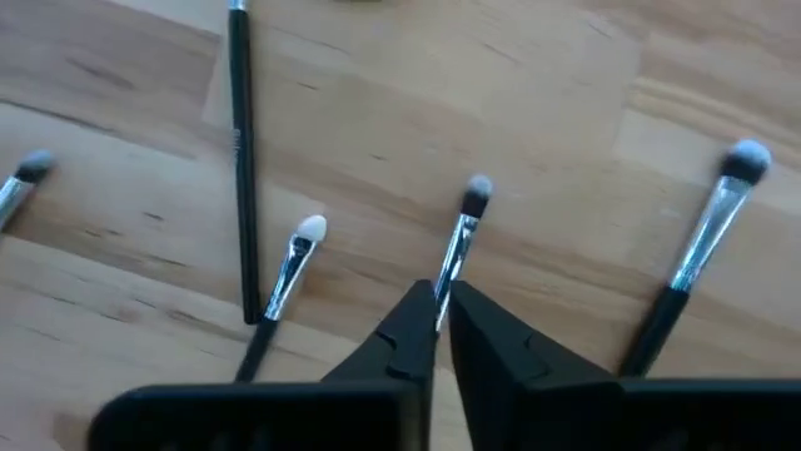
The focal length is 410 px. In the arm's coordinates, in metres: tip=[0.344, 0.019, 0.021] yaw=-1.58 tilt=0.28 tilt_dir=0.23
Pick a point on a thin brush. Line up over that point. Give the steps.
Thin brush: pixel (479, 187)
Where the gripper would land: (445, 272)
Error right in the picture ≈ 0.011 m
Error up in the picture ≈ 0.029 m
Picture right, in the arm's axes = (cos(yaw), sin(yaw)) = (cos(-1.58), sin(-1.58)) = (-0.009, -1.000)
Picture up, in the arm's axes = (-sin(yaw), cos(yaw)) = (1.000, -0.009)
Move = error right × picture right + error up × picture up = 0.011 × (-0.009, -1.000) + 0.029 × (1.000, -0.009) = (0.029, -0.011) m
Target = tip + move = (0.344, 0.019) + (0.029, -0.011) = (0.373, 0.008) m
Distance to move = √(0.029² + (-0.011)²) = 0.031 m
Lined up before the move (within 0.02 m)? 0.031 ≥ 0.02, so no
